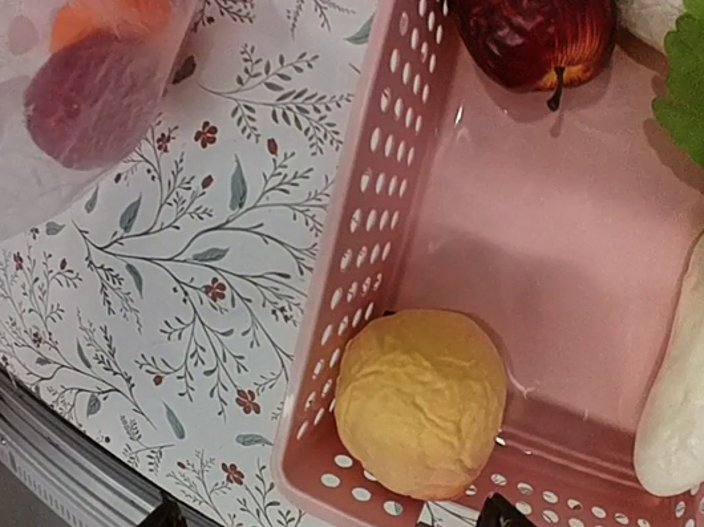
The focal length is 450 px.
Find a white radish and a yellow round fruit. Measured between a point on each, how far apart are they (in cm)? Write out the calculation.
White radish: at (692, 425), depth ≈ 13.6 cm
Yellow round fruit: at (421, 382), depth ≈ 15.5 cm
Offset across the image ≈ 11.7 cm
Depth offset = 15.5 − 13.6 = 1.9 cm
Distance = √(offset across the image² + depth offset²) = √(11.7² + 1.9²) = 11.9 cm
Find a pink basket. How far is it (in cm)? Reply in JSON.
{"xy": [477, 201], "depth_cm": 20.4}
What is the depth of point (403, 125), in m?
0.169
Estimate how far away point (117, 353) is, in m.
0.323
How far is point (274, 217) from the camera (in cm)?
25.0
